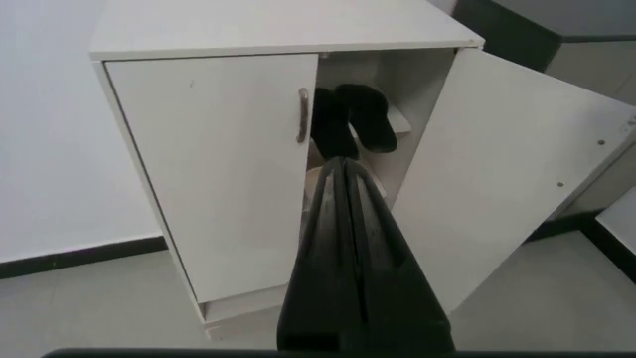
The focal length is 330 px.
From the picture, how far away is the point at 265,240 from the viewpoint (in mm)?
755

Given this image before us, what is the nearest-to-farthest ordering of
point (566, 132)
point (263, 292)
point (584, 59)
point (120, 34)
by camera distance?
1. point (120, 34)
2. point (566, 132)
3. point (584, 59)
4. point (263, 292)

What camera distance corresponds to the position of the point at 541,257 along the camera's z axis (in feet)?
4.309

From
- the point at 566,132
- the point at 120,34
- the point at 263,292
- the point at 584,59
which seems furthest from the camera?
the point at 263,292

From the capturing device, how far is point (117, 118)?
1.402 feet

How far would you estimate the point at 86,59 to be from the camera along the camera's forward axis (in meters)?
0.673

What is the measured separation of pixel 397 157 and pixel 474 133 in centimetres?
24.6

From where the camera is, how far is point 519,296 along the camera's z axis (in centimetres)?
119.1

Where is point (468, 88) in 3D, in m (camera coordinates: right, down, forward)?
(0.272, -0.166, 0.578)

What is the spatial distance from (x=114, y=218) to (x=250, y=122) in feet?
2.459

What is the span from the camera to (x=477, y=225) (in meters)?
0.716

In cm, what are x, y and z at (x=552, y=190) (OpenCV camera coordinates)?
(41.7, 1.6, 57.0)

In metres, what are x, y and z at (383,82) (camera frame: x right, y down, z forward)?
(0.179, -0.266, 0.873)

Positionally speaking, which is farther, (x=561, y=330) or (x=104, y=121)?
(x=561, y=330)

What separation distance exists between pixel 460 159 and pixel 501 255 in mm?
249

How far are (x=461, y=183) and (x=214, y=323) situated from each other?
2.733 ft

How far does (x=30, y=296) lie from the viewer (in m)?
1.010

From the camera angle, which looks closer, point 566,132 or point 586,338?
point 566,132

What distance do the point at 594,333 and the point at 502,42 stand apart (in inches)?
43.65

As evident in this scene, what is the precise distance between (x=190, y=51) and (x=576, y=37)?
689mm

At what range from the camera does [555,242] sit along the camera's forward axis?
1368 millimetres

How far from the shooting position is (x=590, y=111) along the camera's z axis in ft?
1.544

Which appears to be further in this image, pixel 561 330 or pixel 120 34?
pixel 561 330
